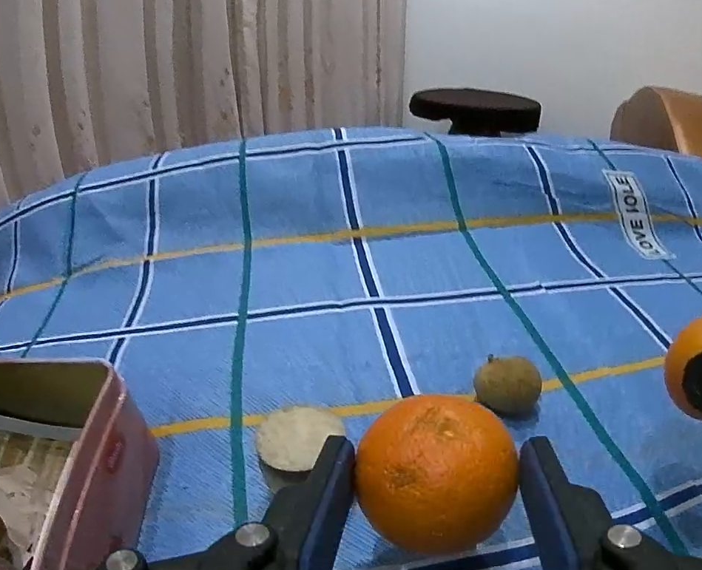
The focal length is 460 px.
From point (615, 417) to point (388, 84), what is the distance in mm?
2386

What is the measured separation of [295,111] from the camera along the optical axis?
1682 millimetres

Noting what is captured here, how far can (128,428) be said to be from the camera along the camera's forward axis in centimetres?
15.8

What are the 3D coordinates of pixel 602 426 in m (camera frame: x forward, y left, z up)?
(0.171, -0.109, -0.061)

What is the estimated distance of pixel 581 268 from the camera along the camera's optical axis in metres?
0.28

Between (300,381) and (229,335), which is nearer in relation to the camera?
(300,381)

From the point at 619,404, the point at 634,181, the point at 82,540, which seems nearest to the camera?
the point at 82,540

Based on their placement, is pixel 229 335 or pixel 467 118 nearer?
pixel 229 335

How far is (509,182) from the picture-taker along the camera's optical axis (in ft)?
1.08

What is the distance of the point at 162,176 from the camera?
341 millimetres

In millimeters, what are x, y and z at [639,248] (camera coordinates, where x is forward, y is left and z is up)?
(311, -228, 34)

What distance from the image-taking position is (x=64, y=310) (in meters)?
0.28

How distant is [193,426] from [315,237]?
0.564 ft

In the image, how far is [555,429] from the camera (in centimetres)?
17.3

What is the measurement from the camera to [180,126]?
1228 mm

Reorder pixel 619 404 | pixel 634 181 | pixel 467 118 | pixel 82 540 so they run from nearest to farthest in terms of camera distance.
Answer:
1. pixel 82 540
2. pixel 619 404
3. pixel 634 181
4. pixel 467 118

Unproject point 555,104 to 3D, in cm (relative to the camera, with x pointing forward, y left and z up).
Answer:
(216.7, -106.7, 101.9)

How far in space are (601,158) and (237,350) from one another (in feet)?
1.09

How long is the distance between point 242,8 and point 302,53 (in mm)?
430

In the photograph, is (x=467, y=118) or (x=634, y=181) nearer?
(x=634, y=181)

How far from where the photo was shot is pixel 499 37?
6.935ft

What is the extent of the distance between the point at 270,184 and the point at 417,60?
2.36 m

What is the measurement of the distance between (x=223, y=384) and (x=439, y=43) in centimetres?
252.4
